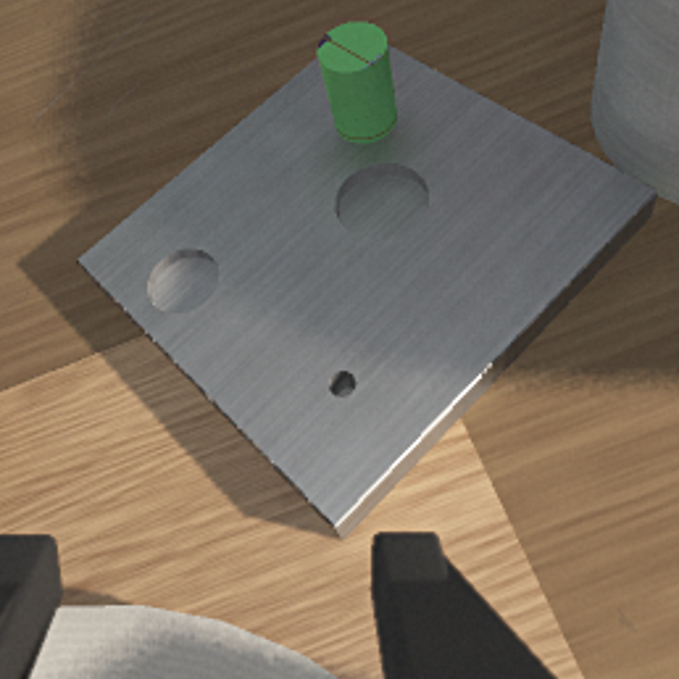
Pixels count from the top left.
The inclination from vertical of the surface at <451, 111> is 90°.
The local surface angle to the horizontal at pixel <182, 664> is 11°.
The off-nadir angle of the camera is 28°.
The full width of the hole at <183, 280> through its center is 2.1 cm.
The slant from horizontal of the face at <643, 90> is 90°.
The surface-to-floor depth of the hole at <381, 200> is 0.5 cm.
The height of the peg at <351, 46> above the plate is 2.9 cm.
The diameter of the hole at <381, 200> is 2.7 cm.
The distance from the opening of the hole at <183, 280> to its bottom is 0.4 cm.
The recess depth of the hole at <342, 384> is 1.1 cm.
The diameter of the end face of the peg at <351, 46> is 1.9 cm.
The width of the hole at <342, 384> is 0.7 cm.
